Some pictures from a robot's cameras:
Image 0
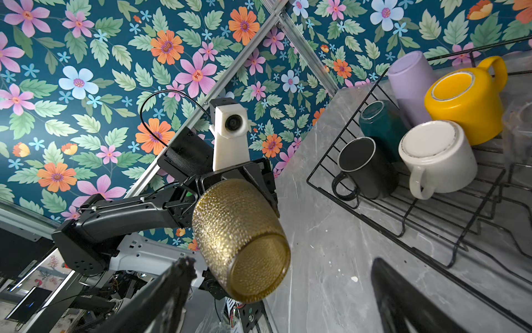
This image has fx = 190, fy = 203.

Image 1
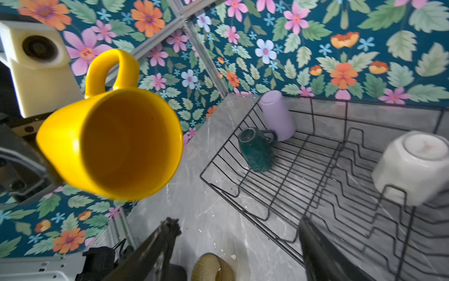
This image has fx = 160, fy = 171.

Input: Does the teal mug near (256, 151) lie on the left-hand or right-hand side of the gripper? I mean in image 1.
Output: Right, judging by the image.
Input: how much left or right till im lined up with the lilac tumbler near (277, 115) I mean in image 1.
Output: 12.3 centimetres to the right to line up with the lilac tumbler near (277, 115).
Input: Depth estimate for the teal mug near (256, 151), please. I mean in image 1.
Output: The depth is 40.4 centimetres.
